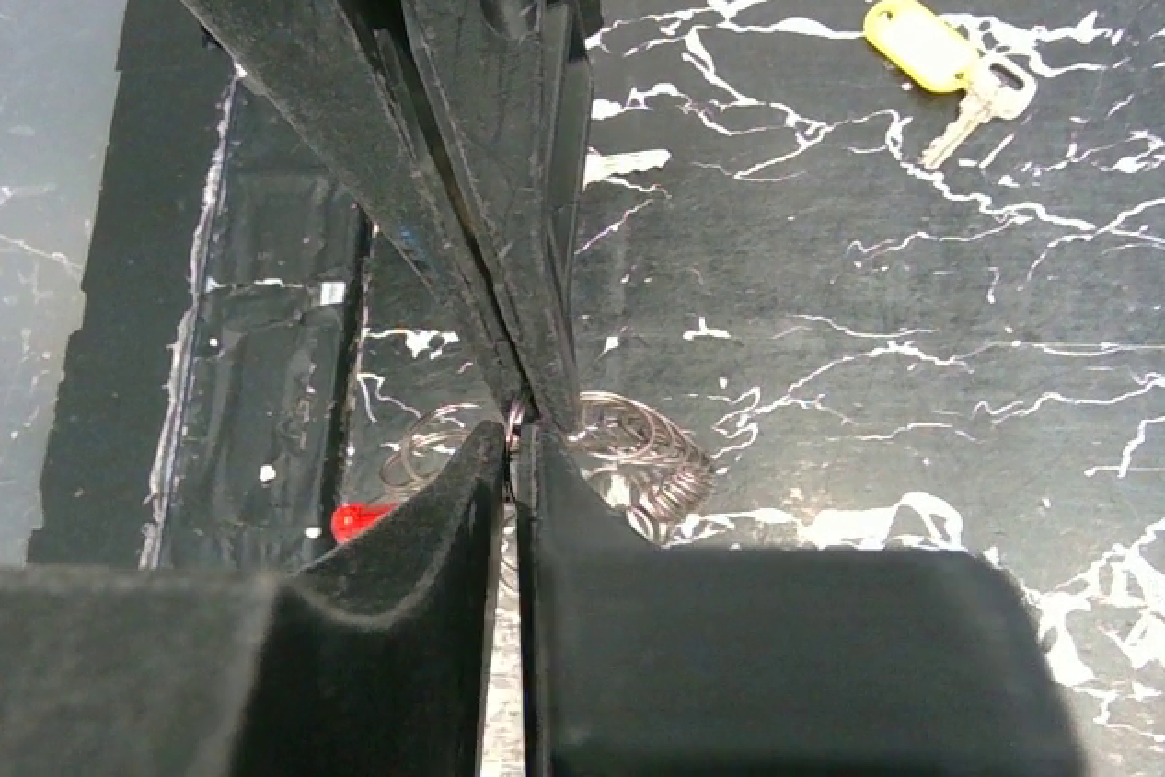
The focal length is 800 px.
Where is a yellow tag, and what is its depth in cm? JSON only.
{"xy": [910, 35], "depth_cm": 30.3}
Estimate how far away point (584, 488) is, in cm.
10.3
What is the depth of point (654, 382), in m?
0.290
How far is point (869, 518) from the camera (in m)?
0.267
